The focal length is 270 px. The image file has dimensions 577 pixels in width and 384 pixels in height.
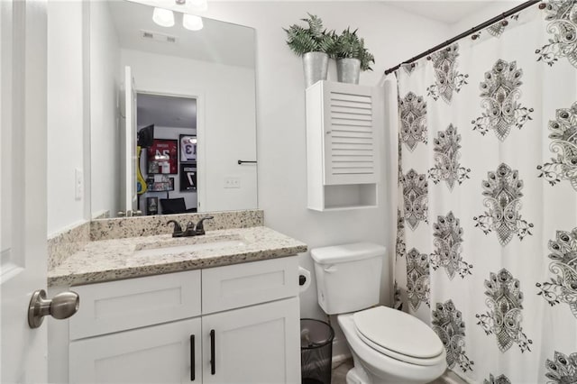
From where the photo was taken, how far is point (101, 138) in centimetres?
130

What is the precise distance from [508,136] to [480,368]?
1.16m

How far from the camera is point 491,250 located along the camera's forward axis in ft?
4.26

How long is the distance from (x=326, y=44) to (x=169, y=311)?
1576mm

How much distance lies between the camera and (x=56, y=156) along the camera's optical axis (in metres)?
0.92

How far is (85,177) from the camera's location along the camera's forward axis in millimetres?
1180

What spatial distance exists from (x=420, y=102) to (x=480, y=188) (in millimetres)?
635

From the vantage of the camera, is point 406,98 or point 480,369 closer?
point 480,369

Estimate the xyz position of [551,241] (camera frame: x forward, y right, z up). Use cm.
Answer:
(110, 108, -20)

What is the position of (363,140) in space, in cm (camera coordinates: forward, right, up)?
(165, 47, 32)

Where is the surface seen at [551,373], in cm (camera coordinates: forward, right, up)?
(112, 110, -76)

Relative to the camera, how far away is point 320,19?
5.43ft

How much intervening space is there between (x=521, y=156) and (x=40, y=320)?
5.50ft

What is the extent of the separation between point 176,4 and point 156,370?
168 cm

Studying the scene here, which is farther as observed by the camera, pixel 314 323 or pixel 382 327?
pixel 314 323

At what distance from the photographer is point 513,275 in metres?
1.22

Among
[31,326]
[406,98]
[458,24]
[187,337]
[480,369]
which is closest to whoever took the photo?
[31,326]

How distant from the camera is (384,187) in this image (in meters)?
1.94

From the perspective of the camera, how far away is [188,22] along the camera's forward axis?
1457mm

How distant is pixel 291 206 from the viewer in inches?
64.4

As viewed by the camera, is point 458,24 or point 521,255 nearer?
point 521,255

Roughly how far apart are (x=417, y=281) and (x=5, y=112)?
6.27 feet

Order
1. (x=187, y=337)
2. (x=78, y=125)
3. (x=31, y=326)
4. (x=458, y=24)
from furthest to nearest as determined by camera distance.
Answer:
(x=458, y=24) → (x=78, y=125) → (x=187, y=337) → (x=31, y=326)
